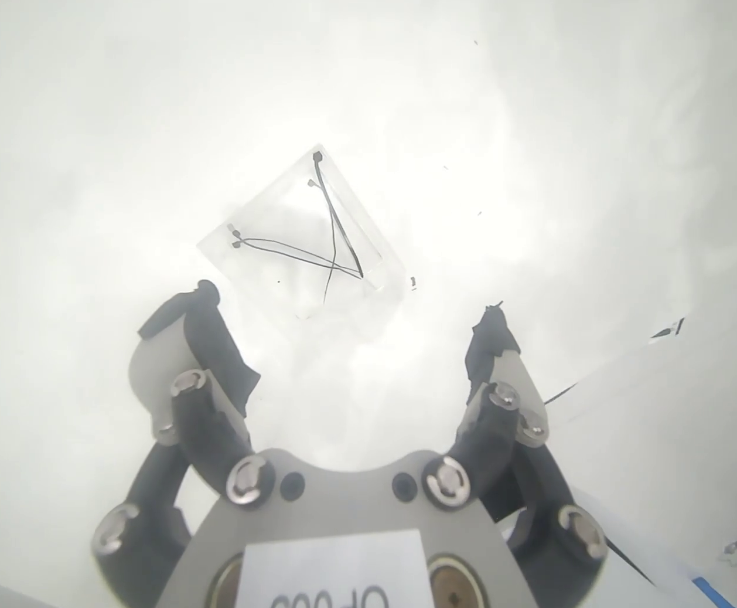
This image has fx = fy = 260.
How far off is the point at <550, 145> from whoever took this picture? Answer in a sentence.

The camera is 0.218 m from the point at <550, 145>.

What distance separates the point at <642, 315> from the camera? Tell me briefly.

Roughly 0.297 m.

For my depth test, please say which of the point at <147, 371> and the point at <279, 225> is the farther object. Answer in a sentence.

The point at <279, 225> is further.

